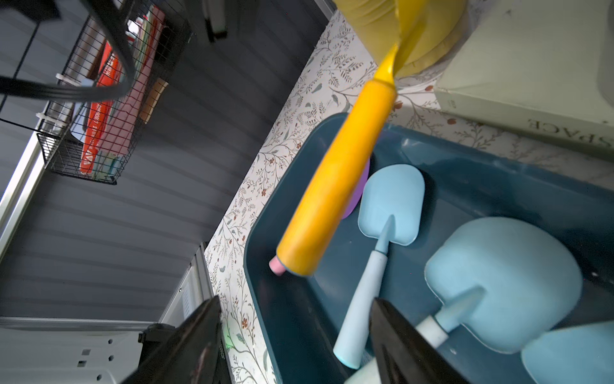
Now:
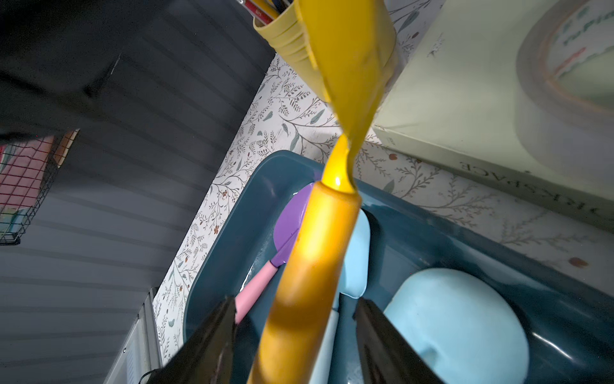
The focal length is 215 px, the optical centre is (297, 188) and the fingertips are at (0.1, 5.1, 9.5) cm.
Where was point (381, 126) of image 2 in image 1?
[444, 88]
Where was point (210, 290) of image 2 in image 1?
[265, 237]
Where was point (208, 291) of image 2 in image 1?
[263, 238]
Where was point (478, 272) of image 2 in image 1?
[537, 218]
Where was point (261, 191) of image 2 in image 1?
[315, 152]
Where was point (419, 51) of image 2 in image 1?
[493, 11]
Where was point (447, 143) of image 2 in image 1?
[516, 100]
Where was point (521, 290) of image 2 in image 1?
[582, 234]
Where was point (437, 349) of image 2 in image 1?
[485, 287]
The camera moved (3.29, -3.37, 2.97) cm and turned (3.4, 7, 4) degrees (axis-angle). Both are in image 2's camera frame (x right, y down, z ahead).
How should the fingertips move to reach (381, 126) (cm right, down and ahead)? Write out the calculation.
Same point in image 1: (444, 88)
Lens distortion: small, but non-square pixels can throw off triangulation
Depth ≈ 21.8 cm
Right of the camera ≈ 8.5 cm
Down from the camera ≈ -5.8 cm
From the fingertips = (right, down, depth) − fingertips = (8.5, -5.8, 21.8) − (0.1, 5.1, 9.5) = (8.4, -10.9, 12.3) cm
Between the fingers? no
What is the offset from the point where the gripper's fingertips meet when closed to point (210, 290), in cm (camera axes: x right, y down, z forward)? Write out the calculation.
Same point in image 1: (265, 237)
Lens distortion: small, but non-square pixels can throw off triangulation
Depth ≈ 29.1 cm
Right of the camera ≈ -11.7 cm
Down from the camera ≈ 12.9 cm
From the fingertips = (right, down, depth) − fingertips = (-11.7, 12.9, 29.1) − (0.1, 5.1, 9.5) = (-11.8, 7.8, 19.6) cm
Between the fingers? no
